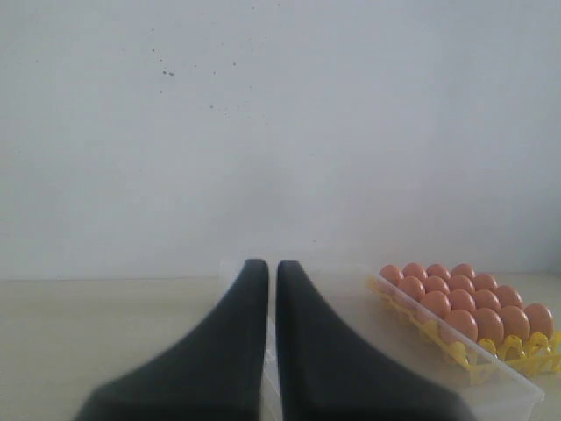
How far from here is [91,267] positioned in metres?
0.631

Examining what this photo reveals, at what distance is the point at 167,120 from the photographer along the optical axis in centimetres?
59.4

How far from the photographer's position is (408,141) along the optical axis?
690mm

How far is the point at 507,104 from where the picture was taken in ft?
2.339

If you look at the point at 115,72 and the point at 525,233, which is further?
the point at 525,233

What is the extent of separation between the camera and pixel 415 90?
66.7 centimetres

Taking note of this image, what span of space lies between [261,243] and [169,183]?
17.2 cm

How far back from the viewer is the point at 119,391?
0.187 ft

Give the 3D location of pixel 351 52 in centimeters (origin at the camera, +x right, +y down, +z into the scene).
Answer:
(10.5, -20.0, 62.5)

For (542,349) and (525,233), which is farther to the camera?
(525,233)

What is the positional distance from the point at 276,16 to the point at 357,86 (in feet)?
0.508

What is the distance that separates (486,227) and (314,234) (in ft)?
1.066

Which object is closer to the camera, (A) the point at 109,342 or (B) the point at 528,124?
(A) the point at 109,342

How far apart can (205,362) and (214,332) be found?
12 millimetres

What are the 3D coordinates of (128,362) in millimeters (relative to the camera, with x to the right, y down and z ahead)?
(-165, 189, 479)

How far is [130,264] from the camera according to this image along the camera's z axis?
64.4cm

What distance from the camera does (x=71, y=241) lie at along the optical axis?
0.613 m

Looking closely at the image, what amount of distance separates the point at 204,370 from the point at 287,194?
23.90 inches

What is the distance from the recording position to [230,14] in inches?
22.54

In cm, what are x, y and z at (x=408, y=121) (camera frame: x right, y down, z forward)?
(20.3, -10.9, 67.9)

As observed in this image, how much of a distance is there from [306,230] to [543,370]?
1.175 feet
